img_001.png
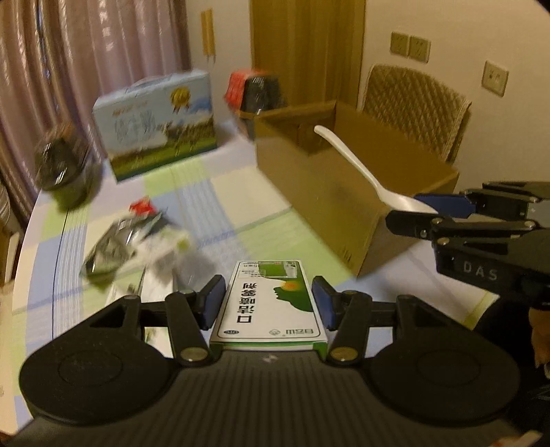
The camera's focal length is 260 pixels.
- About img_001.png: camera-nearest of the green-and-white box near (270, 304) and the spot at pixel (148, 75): the green-and-white box near (270, 304)
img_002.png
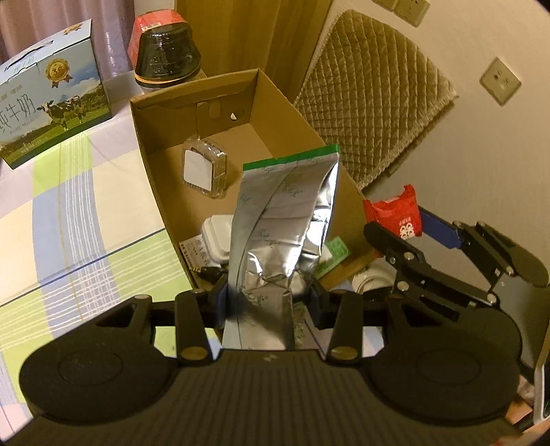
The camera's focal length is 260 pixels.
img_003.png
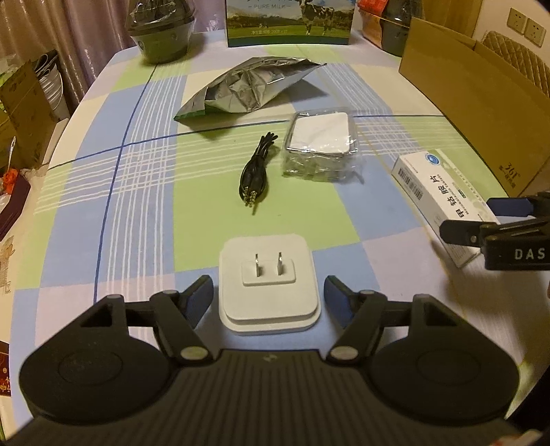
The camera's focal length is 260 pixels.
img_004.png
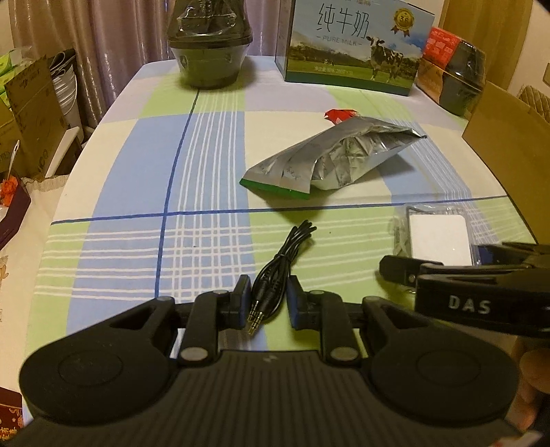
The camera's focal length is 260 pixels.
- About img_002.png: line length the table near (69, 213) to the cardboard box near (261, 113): 38.1cm
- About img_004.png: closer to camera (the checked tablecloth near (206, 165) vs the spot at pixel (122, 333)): the spot at pixel (122, 333)
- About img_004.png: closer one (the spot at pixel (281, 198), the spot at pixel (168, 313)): the spot at pixel (168, 313)
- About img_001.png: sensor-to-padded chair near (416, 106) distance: 73.4cm
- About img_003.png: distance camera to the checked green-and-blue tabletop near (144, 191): 22.7cm
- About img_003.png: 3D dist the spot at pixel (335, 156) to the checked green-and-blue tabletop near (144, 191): 18.3cm
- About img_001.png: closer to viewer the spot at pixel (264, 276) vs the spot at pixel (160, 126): the spot at pixel (264, 276)
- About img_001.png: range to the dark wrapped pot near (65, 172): 42.3cm
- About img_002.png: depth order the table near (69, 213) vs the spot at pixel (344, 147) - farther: the spot at pixel (344, 147)
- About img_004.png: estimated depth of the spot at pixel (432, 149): 32.3cm
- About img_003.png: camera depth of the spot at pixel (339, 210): 22.0cm
